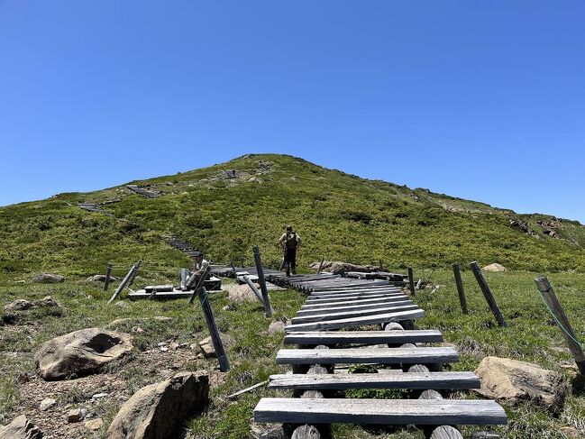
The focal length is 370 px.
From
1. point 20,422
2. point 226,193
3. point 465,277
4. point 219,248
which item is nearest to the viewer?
point 20,422

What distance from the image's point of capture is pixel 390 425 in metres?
5.32

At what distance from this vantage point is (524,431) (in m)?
5.07

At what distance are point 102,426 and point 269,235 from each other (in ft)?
123

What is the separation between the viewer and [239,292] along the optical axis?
1648 cm

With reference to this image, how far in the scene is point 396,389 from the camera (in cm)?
612

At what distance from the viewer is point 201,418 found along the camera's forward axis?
5.86 metres

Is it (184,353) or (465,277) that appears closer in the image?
(184,353)

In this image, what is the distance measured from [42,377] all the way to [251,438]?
5549 millimetres

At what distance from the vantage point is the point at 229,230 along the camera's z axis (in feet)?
147

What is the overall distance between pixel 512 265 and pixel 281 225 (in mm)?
25792

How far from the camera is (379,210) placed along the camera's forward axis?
5977 cm

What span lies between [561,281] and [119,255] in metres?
34.1

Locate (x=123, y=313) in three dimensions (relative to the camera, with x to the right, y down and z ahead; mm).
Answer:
(-6326, 3521, 13991)

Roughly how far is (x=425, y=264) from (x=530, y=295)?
18043 millimetres

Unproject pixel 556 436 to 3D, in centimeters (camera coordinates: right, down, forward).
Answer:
(350, 288, 494)

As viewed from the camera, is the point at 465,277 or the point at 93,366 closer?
the point at 93,366

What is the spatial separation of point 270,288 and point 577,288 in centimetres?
1567

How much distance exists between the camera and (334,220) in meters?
52.6

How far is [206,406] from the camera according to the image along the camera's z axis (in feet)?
20.6

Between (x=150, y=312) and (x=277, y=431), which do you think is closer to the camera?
(x=277, y=431)

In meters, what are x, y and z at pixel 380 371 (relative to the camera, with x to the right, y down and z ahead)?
(1.45, 2.50, 6.12)

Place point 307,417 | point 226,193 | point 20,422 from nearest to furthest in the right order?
1. point 307,417
2. point 20,422
3. point 226,193
